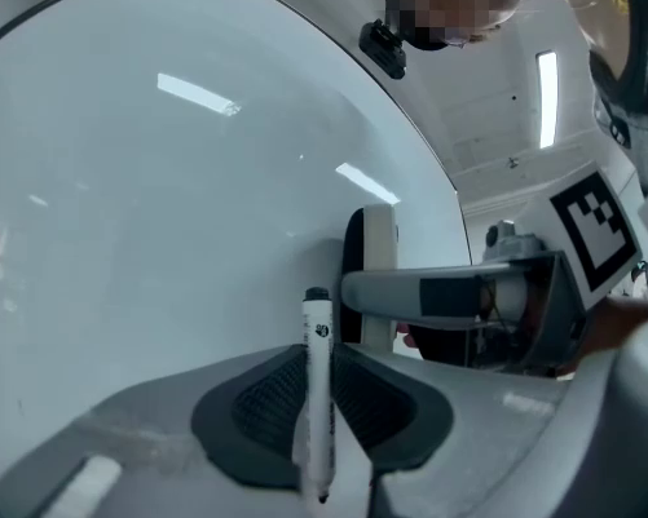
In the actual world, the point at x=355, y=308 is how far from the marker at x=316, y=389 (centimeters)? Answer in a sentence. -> Going straight from the point at x=355, y=308 to the marker at x=316, y=389 covers 5.5 cm.
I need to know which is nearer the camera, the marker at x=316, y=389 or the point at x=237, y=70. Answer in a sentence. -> Measured from the camera, the closer of the marker at x=316, y=389 and the point at x=237, y=70 is the marker at x=316, y=389.
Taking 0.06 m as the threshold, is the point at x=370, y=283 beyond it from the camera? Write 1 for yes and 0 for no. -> 1
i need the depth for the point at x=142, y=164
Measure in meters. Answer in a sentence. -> The point at x=142, y=164 is at a depth of 0.076 m.
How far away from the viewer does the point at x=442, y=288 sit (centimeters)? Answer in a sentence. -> Along the camera's viewing axis, the point at x=442, y=288 is 9.5 cm out.
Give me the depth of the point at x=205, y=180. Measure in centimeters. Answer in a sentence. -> Looking through the camera, the point at x=205, y=180 is about 10.3 cm away.
